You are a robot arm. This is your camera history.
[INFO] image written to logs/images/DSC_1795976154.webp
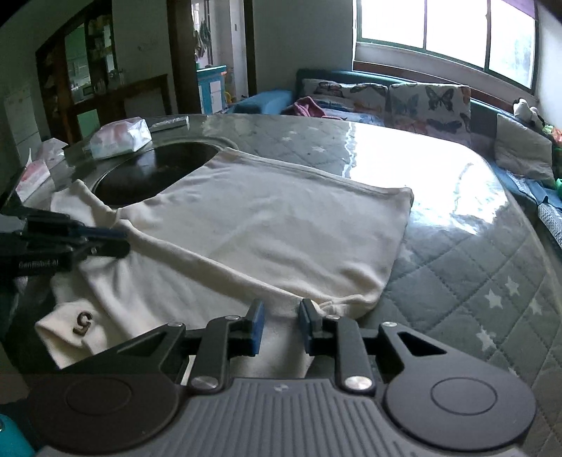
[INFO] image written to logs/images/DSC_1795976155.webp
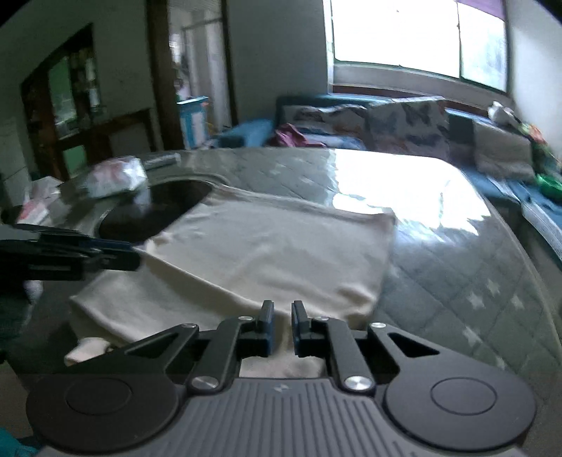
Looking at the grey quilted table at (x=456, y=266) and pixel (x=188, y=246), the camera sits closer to the grey quilted table at (x=456, y=266).
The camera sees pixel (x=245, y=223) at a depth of 13.5in.
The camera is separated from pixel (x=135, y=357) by 2.4in.
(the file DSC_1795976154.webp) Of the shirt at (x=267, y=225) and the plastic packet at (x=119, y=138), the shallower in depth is the shirt.
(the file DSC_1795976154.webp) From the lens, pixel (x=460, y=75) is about 66.9in away.
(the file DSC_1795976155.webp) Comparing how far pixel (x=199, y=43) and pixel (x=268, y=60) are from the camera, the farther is pixel (x=199, y=43).
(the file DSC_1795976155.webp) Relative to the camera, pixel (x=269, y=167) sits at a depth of 21.2in.
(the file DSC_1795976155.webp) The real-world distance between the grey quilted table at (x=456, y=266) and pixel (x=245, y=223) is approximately 10.8in.
